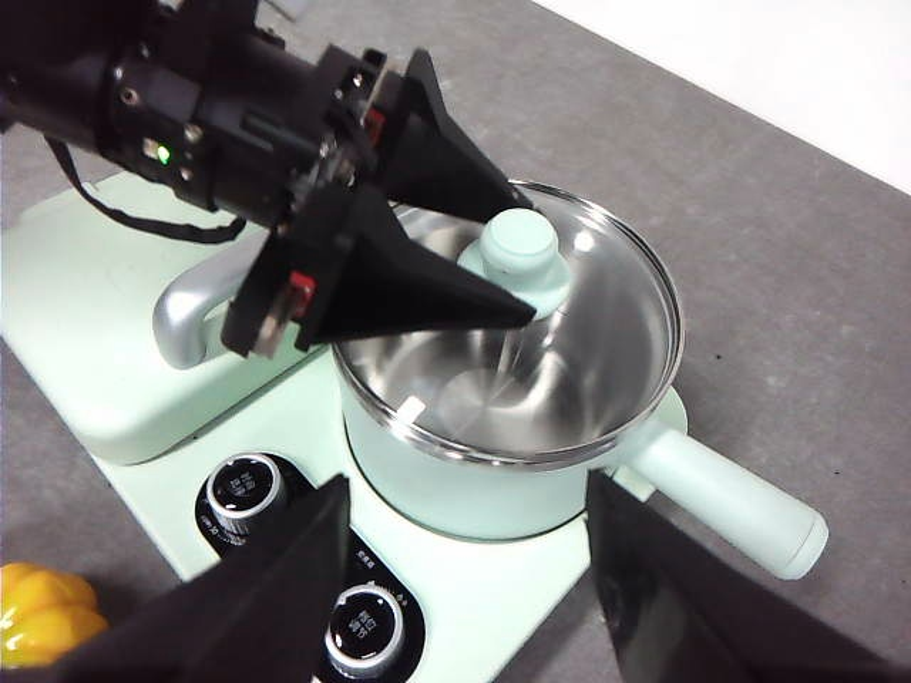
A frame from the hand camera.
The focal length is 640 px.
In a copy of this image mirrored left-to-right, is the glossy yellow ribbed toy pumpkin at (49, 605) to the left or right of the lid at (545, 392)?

right

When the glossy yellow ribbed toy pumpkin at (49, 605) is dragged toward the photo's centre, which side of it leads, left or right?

right

